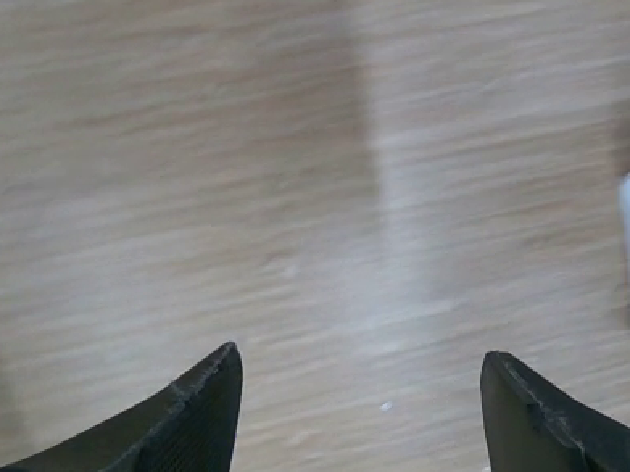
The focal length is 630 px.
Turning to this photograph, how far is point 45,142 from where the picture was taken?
218 millimetres

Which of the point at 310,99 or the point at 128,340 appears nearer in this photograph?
the point at 310,99

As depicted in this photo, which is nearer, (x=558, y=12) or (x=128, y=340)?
(x=558, y=12)

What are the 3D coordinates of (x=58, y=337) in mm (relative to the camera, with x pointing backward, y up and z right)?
(-237, -37, -92)

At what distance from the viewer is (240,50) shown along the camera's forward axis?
8.41 inches

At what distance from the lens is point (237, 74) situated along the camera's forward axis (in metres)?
0.216

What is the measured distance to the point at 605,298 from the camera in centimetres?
24.9

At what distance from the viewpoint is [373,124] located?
8.78 inches

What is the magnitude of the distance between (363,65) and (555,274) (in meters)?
0.111

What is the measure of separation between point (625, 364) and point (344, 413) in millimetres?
124

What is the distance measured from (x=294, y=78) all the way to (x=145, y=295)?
0.094m

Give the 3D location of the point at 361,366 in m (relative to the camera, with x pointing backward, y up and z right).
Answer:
(-0.250, -0.052, 0.019)

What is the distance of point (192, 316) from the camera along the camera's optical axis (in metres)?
0.239

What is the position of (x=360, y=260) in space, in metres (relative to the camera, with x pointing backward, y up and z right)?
(-0.237, -0.009, 0.017)

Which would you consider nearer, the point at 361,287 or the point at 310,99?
the point at 310,99

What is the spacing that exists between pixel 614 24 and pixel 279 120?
12.3 centimetres

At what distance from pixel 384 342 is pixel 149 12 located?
0.466 ft

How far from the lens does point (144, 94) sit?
215 mm

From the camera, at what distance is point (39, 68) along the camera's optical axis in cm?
21.1

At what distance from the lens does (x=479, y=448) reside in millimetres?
266

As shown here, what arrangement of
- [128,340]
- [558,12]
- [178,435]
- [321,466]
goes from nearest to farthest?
[178,435], [558,12], [128,340], [321,466]

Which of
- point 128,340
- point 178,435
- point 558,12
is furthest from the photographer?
point 128,340

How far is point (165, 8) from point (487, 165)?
0.395 ft
